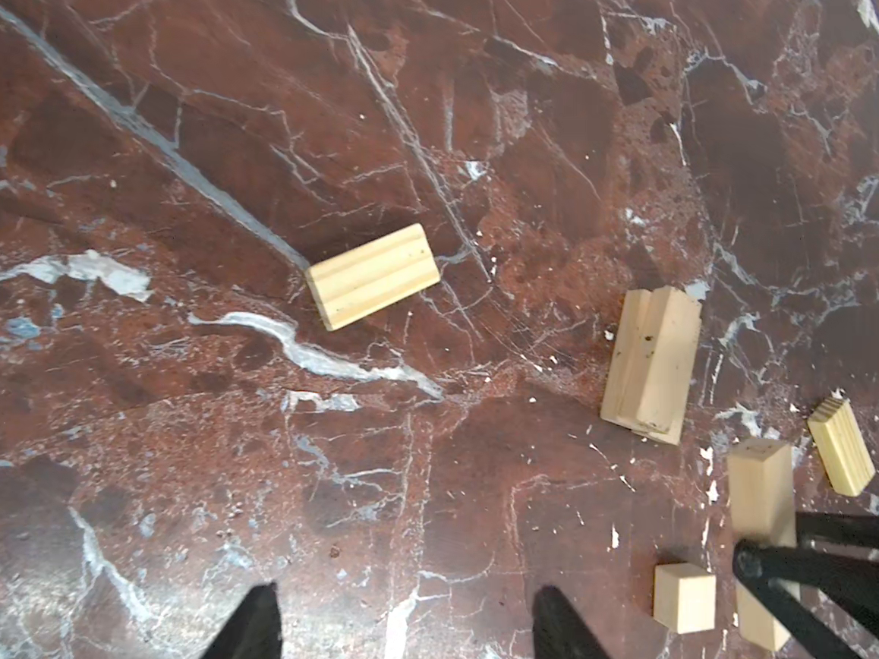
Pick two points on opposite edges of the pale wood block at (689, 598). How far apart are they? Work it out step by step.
True span ≈ 3.5 cm
Opposite edges: (654, 598), (716, 598)
Apparent span = 716 - 654 = 62 px
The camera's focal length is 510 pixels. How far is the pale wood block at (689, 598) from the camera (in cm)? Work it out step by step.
Depth = focal length × true span / apparent span = 510 × 3.5 / 62 = 28.8 cm
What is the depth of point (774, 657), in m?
0.353
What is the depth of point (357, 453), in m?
0.253
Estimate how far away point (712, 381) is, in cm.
34.1
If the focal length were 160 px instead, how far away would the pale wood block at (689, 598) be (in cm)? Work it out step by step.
Depth = focal length × true span / apparent span = 160 × 3.5 / 62 = 9.0 cm
